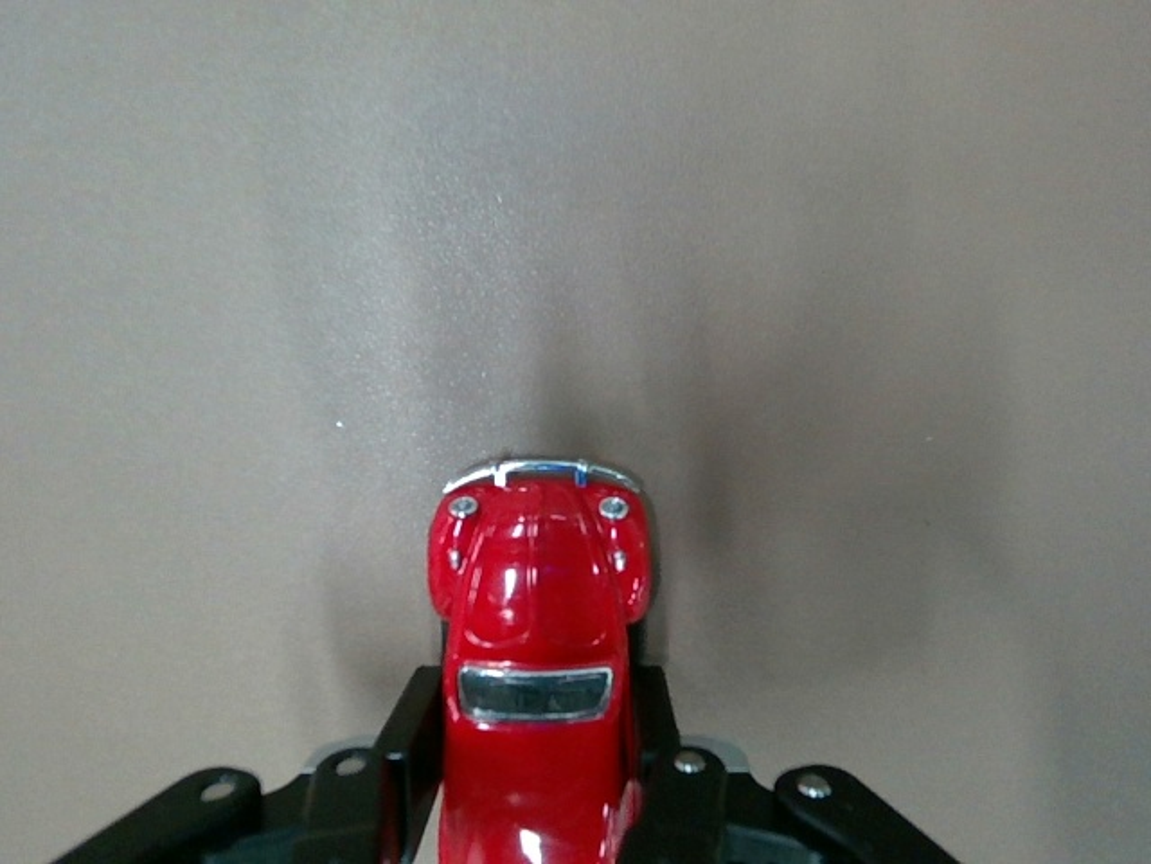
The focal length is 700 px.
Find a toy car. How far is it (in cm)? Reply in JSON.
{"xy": [536, 544], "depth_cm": 13.1}
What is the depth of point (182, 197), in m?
0.150
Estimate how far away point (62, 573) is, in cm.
16.0
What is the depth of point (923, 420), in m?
0.157
